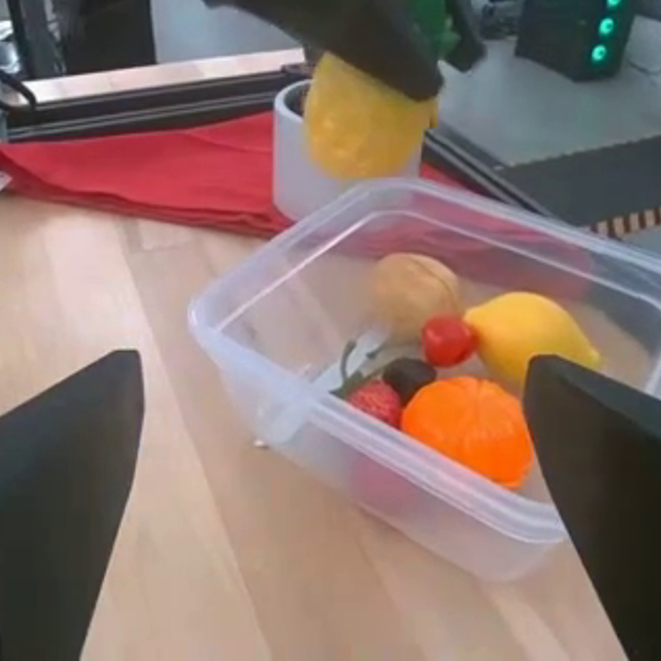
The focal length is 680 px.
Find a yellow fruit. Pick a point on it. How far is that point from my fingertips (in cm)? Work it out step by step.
Where the fingertips would meet: at (333, 393), depth ≈ 10.9 cm
Yellow fruit: at (524, 326), depth ≈ 31.3 cm
Forward = object depth - fingertip depth = 31.3 - 10.9 = 20.4 cm
Right of the fingertips ≈ 10.9 cm
Down from the fingertips ≈ 0.4 cm
Straight-line distance = √(forward² + right² + down²) = √(20.4² + 10.9² + 0.4²) = 23.1 cm
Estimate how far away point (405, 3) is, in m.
0.217
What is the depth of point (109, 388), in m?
0.090
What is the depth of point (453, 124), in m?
2.657
